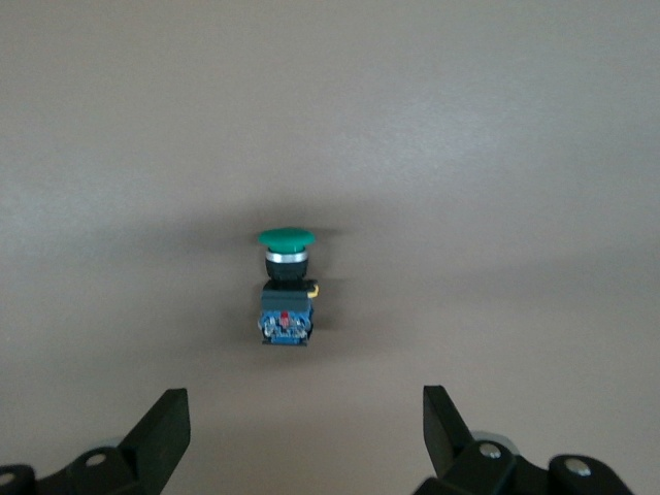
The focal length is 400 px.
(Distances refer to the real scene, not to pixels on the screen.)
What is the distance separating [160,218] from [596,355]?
1.110ft

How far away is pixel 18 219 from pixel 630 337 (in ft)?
1.524

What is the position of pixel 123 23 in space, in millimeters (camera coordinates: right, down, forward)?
(-144, -155, 271)

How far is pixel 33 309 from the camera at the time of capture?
1.017 ft

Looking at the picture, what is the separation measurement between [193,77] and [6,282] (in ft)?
0.707

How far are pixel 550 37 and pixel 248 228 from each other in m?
0.241

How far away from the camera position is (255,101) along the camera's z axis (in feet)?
0.904

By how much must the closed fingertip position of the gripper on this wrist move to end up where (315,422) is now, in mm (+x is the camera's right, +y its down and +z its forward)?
(-3, 77, 150)

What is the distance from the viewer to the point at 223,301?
30.1 centimetres

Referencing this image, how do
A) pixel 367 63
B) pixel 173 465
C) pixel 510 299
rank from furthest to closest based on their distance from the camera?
pixel 510 299
pixel 367 63
pixel 173 465

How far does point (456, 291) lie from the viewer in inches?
11.45

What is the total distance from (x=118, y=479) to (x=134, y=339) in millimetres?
238

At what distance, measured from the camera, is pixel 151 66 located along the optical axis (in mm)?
275

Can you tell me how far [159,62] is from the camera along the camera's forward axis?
27.4 cm

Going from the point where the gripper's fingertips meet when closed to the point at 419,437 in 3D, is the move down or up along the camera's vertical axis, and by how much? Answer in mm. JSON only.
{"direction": "down", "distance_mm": 88}

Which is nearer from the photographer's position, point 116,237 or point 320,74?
point 320,74

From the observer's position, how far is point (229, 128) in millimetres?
280

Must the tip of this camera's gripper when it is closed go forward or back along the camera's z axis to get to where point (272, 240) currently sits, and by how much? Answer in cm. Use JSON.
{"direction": "forward", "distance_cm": 10.1}

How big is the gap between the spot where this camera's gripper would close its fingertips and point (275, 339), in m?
0.119

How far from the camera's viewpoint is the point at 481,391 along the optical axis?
0.302 metres

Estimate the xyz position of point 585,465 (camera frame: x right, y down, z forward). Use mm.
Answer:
(60, 51, 94)

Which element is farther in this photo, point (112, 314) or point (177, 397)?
point (112, 314)

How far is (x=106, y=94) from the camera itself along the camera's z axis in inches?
11.02

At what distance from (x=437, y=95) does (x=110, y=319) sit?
0.962 ft

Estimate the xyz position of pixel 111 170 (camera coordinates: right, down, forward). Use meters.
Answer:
(-0.161, -0.057, 0.289)

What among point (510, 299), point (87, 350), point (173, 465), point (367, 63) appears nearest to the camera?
point (173, 465)
